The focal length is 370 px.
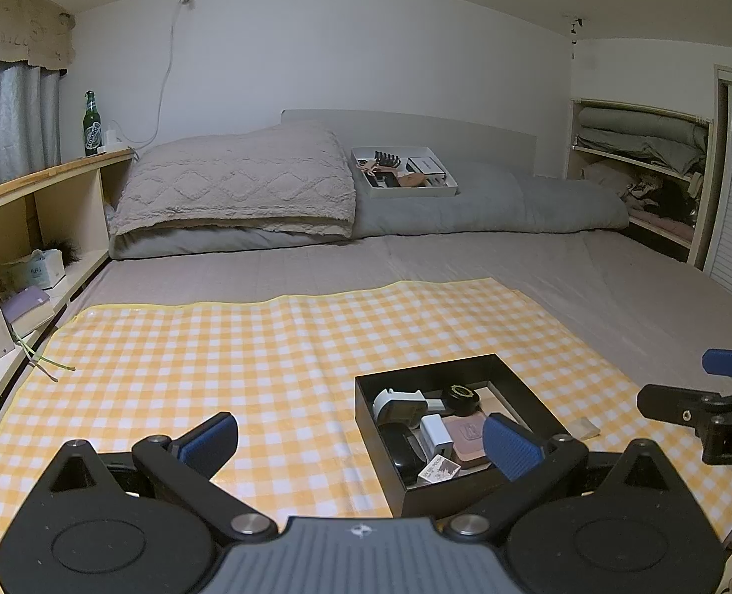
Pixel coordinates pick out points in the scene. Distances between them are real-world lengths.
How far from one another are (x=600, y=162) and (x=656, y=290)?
1.005 metres

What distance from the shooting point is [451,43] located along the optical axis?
1.253m

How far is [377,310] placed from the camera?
717 mm

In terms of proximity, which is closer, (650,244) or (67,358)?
(67,358)

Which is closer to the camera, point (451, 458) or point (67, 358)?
point (451, 458)

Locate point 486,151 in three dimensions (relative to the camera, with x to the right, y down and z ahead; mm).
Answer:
(532, -651, 1502)

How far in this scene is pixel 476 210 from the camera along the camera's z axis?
48.38 inches

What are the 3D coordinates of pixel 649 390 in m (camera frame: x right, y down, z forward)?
(0.164, 0.050, 0.164)

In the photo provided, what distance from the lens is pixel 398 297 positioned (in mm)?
756

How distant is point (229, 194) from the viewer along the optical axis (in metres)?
0.935

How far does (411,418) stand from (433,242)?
0.798m

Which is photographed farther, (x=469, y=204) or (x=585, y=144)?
(x=585, y=144)

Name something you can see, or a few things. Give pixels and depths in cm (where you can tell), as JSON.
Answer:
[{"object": "yellow checked cloth", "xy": [212, 354], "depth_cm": 55.8}, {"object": "wooden shelf", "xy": [38, 175]}, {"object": "clear plastic bag", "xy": [585, 427]}, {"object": "green bottle", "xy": [91, 123], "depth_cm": 94.2}, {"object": "white tray", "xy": [404, 193], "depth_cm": 116.7}, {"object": "black open box", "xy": [411, 375], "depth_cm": 44.8}]

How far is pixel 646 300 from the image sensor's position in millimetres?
811

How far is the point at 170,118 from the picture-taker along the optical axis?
3.576 feet

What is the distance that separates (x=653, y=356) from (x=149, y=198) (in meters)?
1.252

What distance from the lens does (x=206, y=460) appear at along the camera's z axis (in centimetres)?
10.3

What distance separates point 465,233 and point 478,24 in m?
0.981
